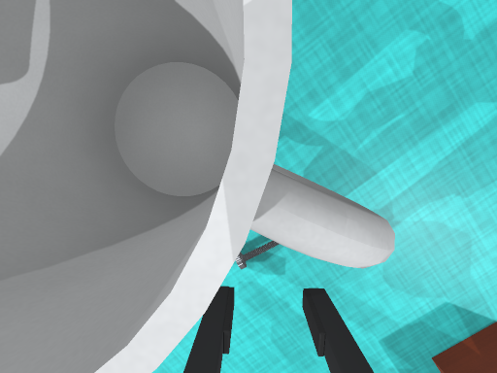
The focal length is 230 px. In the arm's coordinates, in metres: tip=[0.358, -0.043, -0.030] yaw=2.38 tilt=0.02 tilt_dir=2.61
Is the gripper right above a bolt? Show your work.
Bolt: pixel (253, 253)
Going straight down, the gripper lands at: (265, 275)
Gap right in the picture: about -0.008 m
Gap up in the picture: about 0.017 m
Picture right, in the arm's axes = (cos(yaw), sin(yaw)) = (cos(2.38), sin(2.38)) = (-0.724, 0.690)
Picture up, in the arm's axes = (-sin(yaw), cos(yaw)) = (-0.690, -0.724)
Move = gap right * picture right + gap up * picture up = -0.008 * (-0.724, 0.690) + 0.017 * (-0.690, -0.724) = (-0.006, -0.018) m
New position = tip + move = (0.358, -0.043) + (-0.006, -0.018) = (0.352, -0.061) m
Distance to move = sqrt((-0.006)^2 + (-0.018)^2) = 0.019 m
Lined up (within 0.02 m)? 0.019 < 0.02, so yes
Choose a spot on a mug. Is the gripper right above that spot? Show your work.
Mug: pixel (127, 164)
Going straight down, the gripper lands at: (265, 275)
Gap right in the picture: about -0.073 m
Gap up in the picture: about 0.063 m
Picture right, in the arm's axes = (cos(yaw), sin(yaw)) = (cos(2.38), sin(2.38)) = (-0.724, 0.690)
Picture up, in the arm's axes = (-sin(yaw), cos(yaw)) = (-0.690, -0.724)
Move = gap right * picture right + gap up * picture up = -0.073 * (-0.724, 0.690) + 0.063 * (-0.690, -0.724) = (0.009, -0.096) m
New position = tip + move = (0.358, -0.043) + (0.009, -0.096) = (0.367, -0.139) m
Distance to move = sqrt(0.009^2 + (-0.096)^2) = 0.096 m
Lined up (within 0.02 m)? 0.096 >= 0.02, so no
